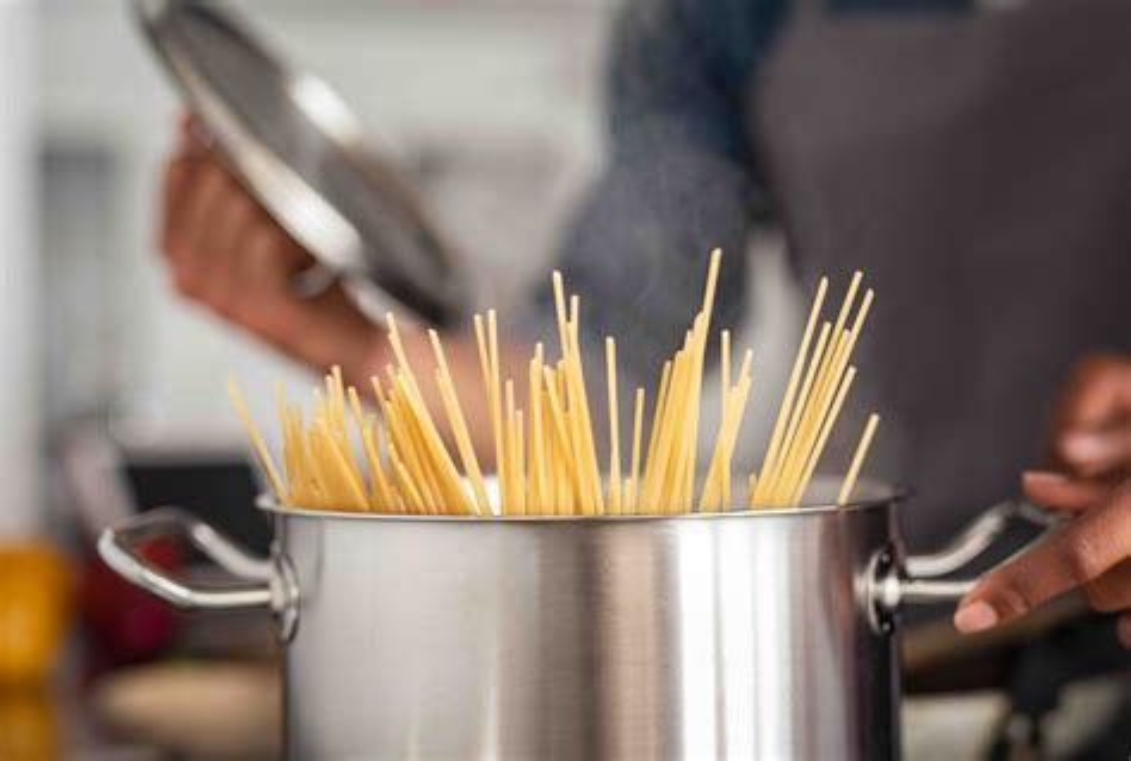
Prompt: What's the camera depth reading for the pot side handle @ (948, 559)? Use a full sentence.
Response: The camera sees the pot side handle @ (948, 559) at a depth of 105.2 cm.

